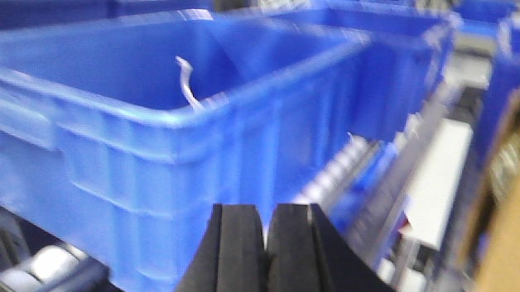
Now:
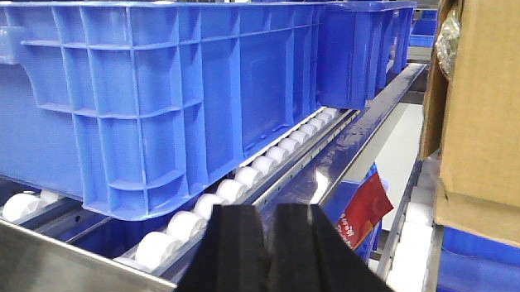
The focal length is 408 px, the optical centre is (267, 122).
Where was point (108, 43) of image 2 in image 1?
[149, 148]
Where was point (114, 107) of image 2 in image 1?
[151, 204]
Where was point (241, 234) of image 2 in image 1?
on the gripper
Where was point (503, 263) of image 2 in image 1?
hidden
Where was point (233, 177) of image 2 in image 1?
hidden
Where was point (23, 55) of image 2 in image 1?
[62, 137]
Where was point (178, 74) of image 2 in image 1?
[216, 168]
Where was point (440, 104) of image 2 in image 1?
[485, 217]
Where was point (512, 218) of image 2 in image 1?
out of view
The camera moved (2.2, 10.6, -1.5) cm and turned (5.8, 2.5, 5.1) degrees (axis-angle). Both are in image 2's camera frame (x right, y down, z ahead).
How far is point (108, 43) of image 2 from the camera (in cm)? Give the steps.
In image 1: (149, 148)
Lens distortion: small
With the camera's turn undone = (149, 148) rotated by (-5.8, -2.5, -5.1) degrees = (133, 202)
Disparity in y = 202 − 43 = 159 px
Pixels from centre = 202 − 122 = 80 px
Depth = (focal length × move down − pixels from centre × move ahead) ÷ disparity = (408 × 10.6 − 80 × (-1.5)) ÷ 159 = (4324.8 − (-120)) ÷ 159 = 4444.8 ÷ 159 = 28.0 cm
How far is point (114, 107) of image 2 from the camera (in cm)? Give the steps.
In image 1: (151, 204)
Lens distortion: small
With the camera's turn undone = (151, 204) rotated by (-5.8, -2.5, -5.1) degrees = (138, 261)
Disparity in y = 261 − 107 = 154 px
Pixels from centre = 261 − 122 = 139 px
Depth = (focal length × move down − pixels from centre × move ahead) ÷ disparity = (408 × 10.6 − 139 × (-1.5)) ÷ 154 = (4324.8 − (-208.5)) ÷ 154 = 4533.3 ÷ 154 = 29.4 cm
